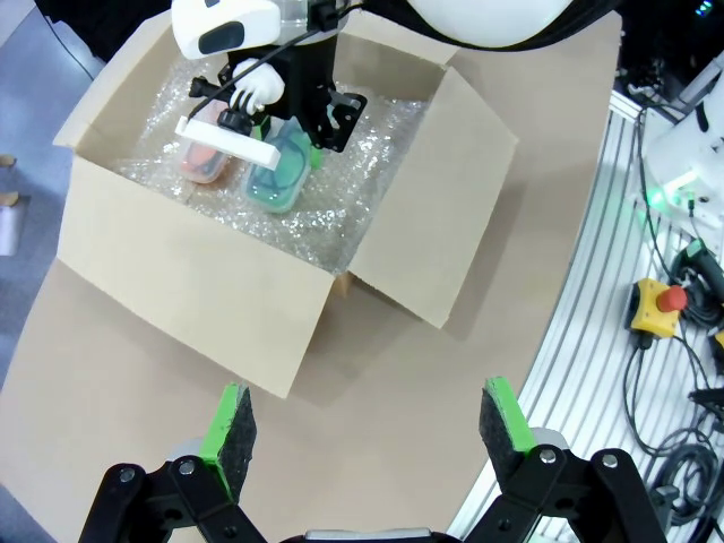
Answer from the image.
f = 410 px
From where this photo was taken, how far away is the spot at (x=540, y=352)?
Maybe 57.0 cm.
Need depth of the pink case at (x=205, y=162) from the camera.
About 44.1 cm from the camera.
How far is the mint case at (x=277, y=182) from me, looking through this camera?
Roughly 40.7 cm.
